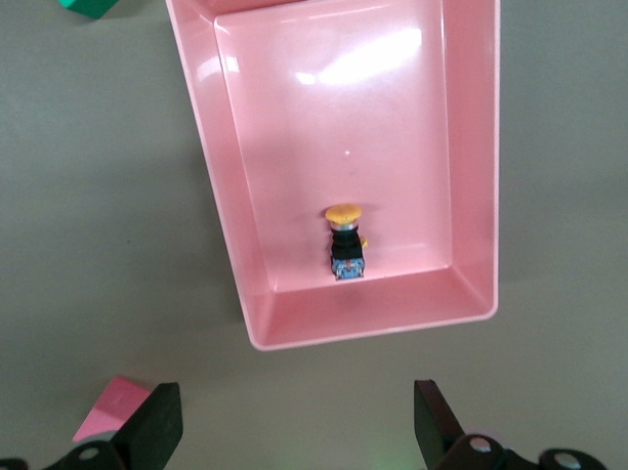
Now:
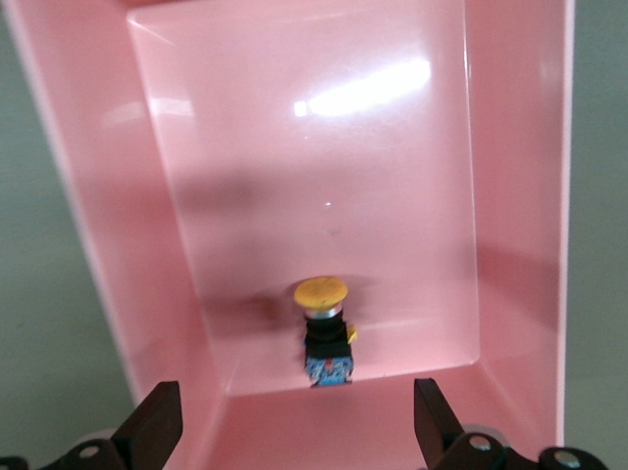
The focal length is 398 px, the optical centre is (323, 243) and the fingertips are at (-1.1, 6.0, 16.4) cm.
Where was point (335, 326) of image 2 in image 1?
[352, 236]
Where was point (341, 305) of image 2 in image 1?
[357, 222]
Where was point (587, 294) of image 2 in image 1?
[526, 220]
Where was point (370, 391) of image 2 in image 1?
[375, 285]
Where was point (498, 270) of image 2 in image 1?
[462, 200]
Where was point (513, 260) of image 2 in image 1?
[471, 190]
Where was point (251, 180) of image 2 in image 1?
[295, 136]
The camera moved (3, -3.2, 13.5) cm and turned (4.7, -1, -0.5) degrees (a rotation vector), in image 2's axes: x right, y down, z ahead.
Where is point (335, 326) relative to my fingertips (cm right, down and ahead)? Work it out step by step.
Same point in image 1: (352, 236)
Lens distortion: small
With the camera's turn undone = (352, 236) rotated by (-4.7, 1, 0.5) degrees = (359, 269)
Parallax in y = 269 - 326 = -57 px
Pixels from centre = 269 - 243 = 26 px
Depth = (focal length · move down - pixels from centre · move ahead) / parallax = (398 · (-3.2) - 26 · 13.5) / (-57) = (-1273.6 - 351) / (-57) = -1624.6 / (-57) = 28.5 cm
Right of the camera = (x - centre x) · depth / focal length = (335 - 323) · 28.5 / 398 = 0.9 cm
Down from the camera = (y - centre y) · depth / focal length = (326 - 243) · 28.5 / 398 = 5.9 cm
From the fingertips = (right, down, depth) - fingertips = (0.9, 5.9, 28.5) - (-1.1, 6.0, 16.4) = (2.0, -0.1, 12.1) cm
Is that point where the fingertips would close? no
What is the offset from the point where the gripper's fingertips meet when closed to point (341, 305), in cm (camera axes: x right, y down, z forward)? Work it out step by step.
Same point in image 1: (357, 222)
Lens distortion: small
With the camera's turn undone = (357, 222) rotated by (-4.7, 1, 0.5) degrees = (364, 255)
Parallax in y = 255 - 305 = -50 px
Pixels from centre = 255 - 243 = 12 px
Depth = (focal length · move down - pixels from centre · move ahead) / parallax = (398 · (-3.2) - 12 · 13.5) / (-50) = (-1273.6 - 162) / (-50) = -1435.6 / (-50) = 28.7 cm
Right of the camera = (x - centre x) · depth / focal length = (341 - 323) · 28.7 / 398 = 1.3 cm
Down from the camera = (y - centre y) · depth / focal length = (305 - 243) · 28.7 / 398 = 4.5 cm
From the fingertips = (right, down, depth) - fingertips = (1.3, 4.5, 28.7) - (-1.1, 6.0, 16.4) = (2.4, -1.5, 12.3) cm
Is that point where the fingertips would close? no
